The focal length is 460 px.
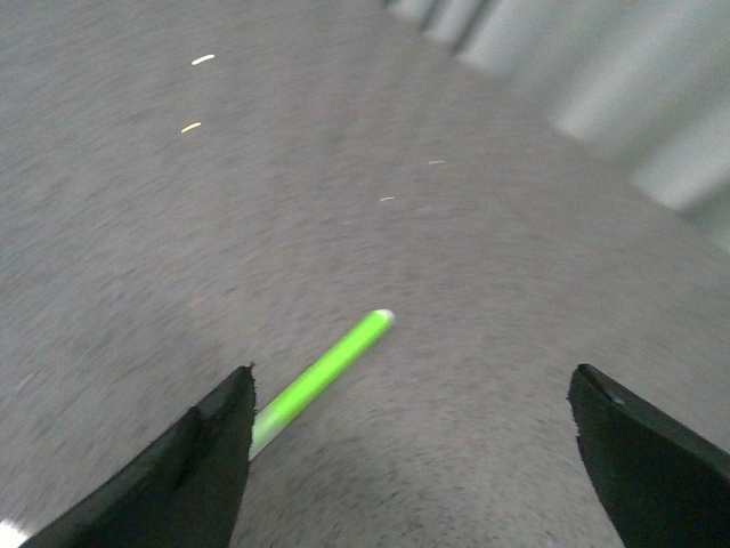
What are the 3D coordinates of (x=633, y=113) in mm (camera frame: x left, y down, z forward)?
(-298, -185, 499)

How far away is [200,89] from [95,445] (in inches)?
10.31

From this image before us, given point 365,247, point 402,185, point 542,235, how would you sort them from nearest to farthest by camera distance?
point 365,247, point 402,185, point 542,235

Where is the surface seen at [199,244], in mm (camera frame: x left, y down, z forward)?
(104, -22, 285)

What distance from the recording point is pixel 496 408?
31.1 centimetres

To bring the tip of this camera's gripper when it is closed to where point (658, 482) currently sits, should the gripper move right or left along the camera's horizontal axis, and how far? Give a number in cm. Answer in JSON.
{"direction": "right", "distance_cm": 3.7}

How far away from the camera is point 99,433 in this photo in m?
0.216

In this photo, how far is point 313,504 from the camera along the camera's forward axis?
23.8cm

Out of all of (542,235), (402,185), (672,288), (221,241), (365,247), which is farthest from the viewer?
(672,288)

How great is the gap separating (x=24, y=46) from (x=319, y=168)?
0.698 feet

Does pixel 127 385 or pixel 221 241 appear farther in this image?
pixel 221 241

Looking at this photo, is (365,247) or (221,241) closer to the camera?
(221,241)

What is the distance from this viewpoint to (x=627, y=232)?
486 millimetres

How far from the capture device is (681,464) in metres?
0.072

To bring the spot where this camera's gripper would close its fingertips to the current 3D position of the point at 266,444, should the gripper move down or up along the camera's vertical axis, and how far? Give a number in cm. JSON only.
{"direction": "down", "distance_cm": 6.7}

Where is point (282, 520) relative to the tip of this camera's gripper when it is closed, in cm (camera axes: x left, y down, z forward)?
(5.0, 9.9, 12.6)

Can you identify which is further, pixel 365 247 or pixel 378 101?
pixel 378 101

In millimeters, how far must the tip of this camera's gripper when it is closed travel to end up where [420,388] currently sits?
202

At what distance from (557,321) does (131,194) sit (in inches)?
13.02

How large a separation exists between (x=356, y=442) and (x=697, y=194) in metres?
0.498

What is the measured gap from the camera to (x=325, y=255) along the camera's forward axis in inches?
12.54

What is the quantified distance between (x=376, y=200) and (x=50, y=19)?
0.878 ft

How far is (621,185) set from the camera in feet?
1.745

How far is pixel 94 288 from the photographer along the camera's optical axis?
24.8 centimetres

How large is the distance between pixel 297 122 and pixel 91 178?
0.530ft

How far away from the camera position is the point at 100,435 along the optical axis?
21.6cm

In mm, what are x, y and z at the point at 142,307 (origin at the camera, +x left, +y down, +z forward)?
(124, 15, 253)
